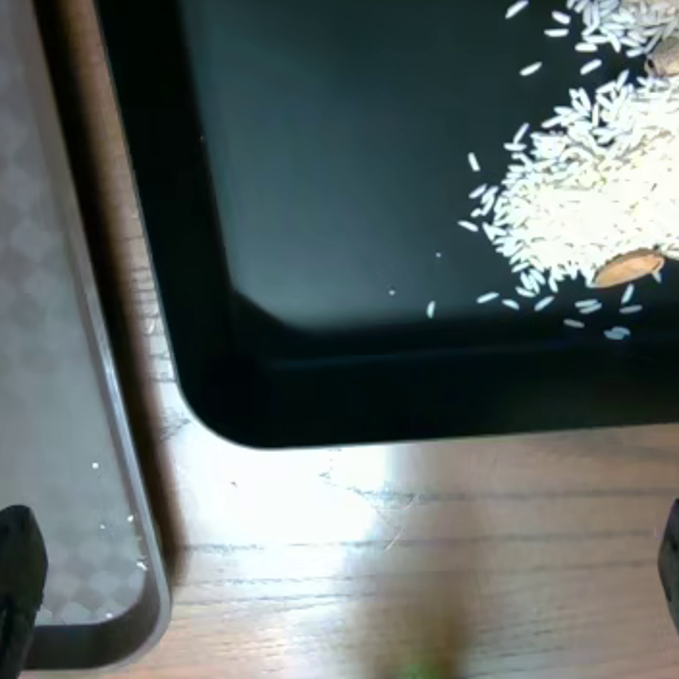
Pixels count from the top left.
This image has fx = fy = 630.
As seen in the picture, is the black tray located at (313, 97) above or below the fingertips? The black tray located at (313, 97) appears above the fingertips in the picture.
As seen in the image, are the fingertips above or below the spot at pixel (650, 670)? The fingertips appear above the spot at pixel (650, 670) in the image.
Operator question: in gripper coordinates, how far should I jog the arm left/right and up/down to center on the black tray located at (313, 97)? Move the gripper 0.009 m to the left and 0.056 m up.
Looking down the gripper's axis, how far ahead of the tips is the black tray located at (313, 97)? About 0.131 m, forward only.
